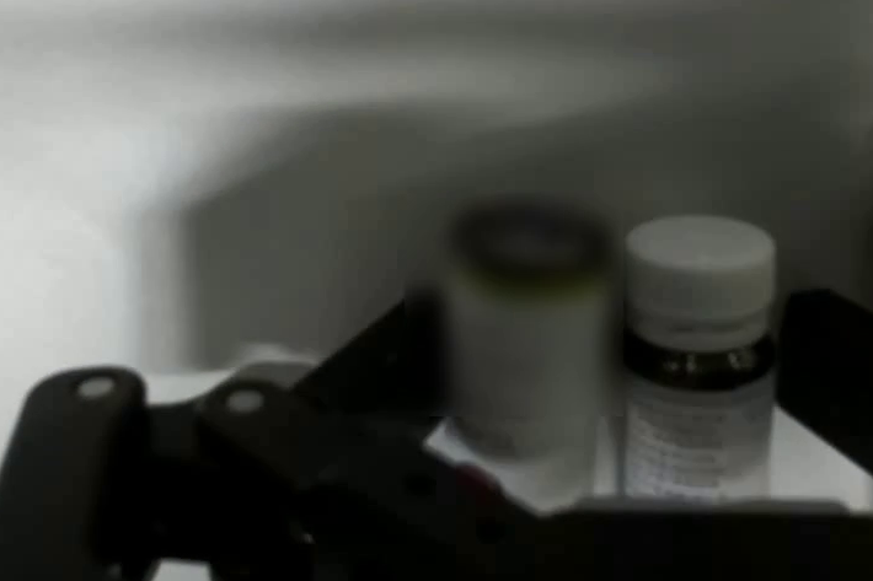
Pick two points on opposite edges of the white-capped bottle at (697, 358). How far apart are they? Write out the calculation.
Real size ~ 2.2 cm
Opposite edges: (624, 358), (775, 358)
Size in the image = 775 - 624 = 151 px
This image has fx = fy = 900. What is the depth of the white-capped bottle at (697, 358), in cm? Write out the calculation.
Depth = focal length * real size / size in the image = 900 * 2.2 / 151 = 13.1 cm
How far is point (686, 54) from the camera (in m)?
0.140
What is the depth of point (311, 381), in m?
0.120
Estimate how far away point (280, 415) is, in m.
0.112
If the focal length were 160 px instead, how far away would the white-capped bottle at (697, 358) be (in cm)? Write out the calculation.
Depth = focal length * real size / size in the image = 160 * 2.2 / 151 = 2.3 cm
